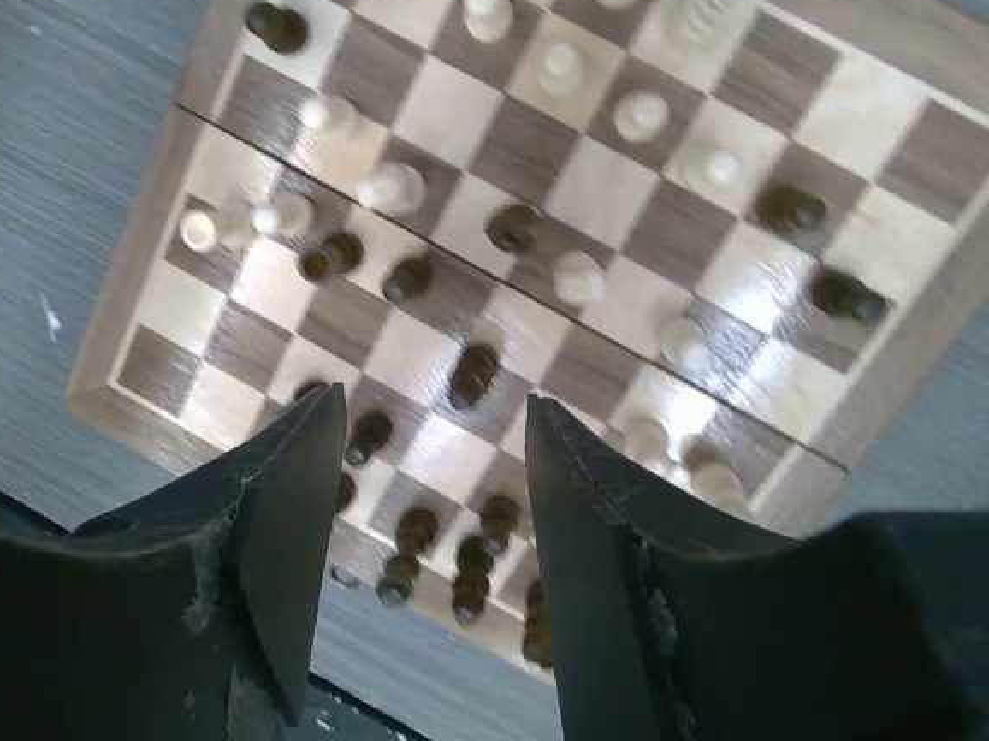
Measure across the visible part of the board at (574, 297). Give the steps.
Real size ≈ 25.3 cm
Opposite edges: (211, 108), (827, 430)
Apparent size = √((827 − 211)² + (430 − 108)²) = 695 px
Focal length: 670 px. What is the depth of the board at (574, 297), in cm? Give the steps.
Distance from the camera = focal length × real size ÷ apparent size = 670 × 25.3 ÷ 695 = 24.4 cm
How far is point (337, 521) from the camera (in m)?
0.281
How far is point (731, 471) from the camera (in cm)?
24.5
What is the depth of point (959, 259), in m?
0.220
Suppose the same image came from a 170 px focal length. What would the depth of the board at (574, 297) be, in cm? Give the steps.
Distance from the camera = focal length × real size ÷ apparent size = 170 × 25.3 ÷ 695 = 6.2 cm
